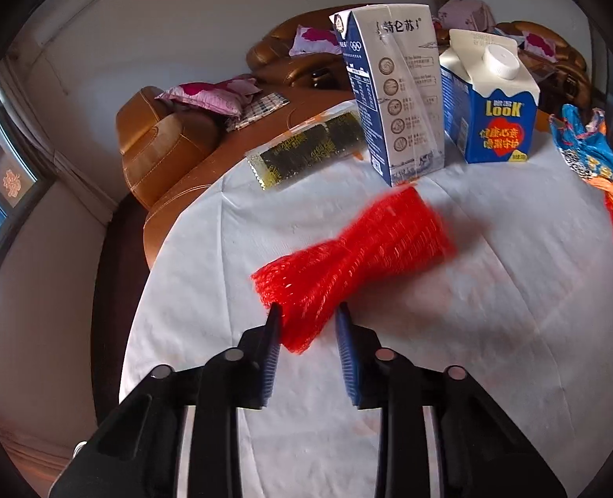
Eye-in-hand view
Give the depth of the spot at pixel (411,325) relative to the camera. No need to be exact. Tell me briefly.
The distance from the camera to the spot at pixel (411,325) is 11 cm.
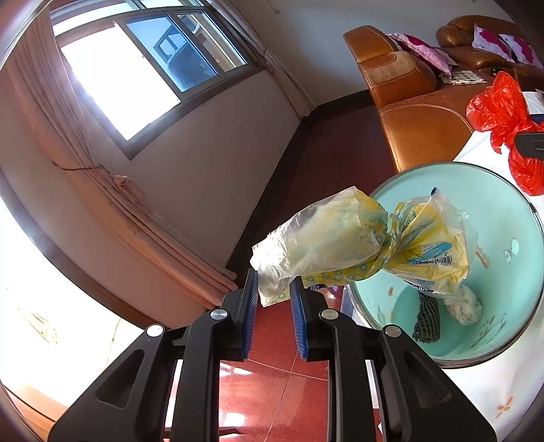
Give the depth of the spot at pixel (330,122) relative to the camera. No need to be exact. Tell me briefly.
The distance from the camera to the spot at pixel (330,122) is 205 cm.
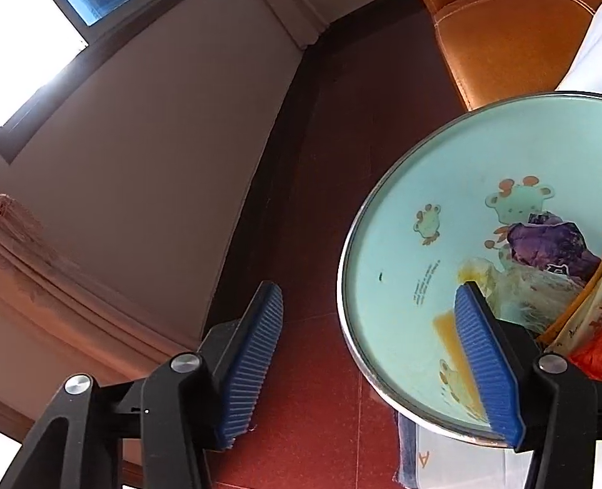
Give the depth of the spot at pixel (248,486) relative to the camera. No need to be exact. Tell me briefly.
The distance from the camera to the spot at pixel (248,486) is 85 cm.
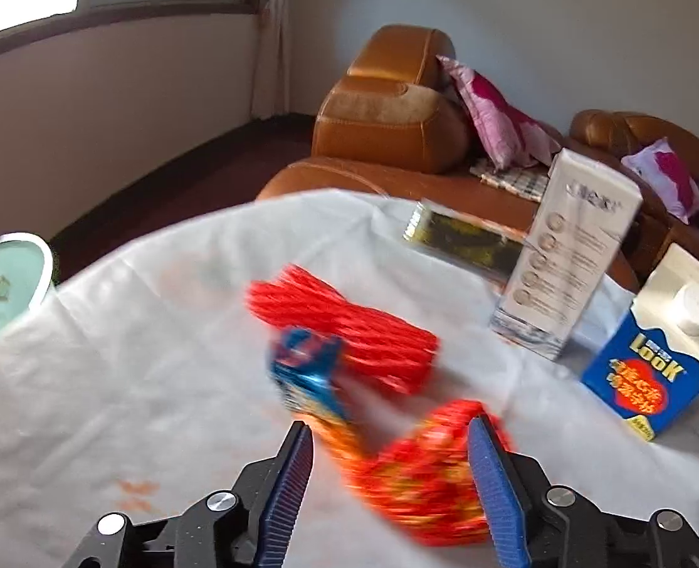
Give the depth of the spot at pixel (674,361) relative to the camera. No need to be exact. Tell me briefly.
The distance from the camera to the spot at pixel (674,361) is 17 cm.
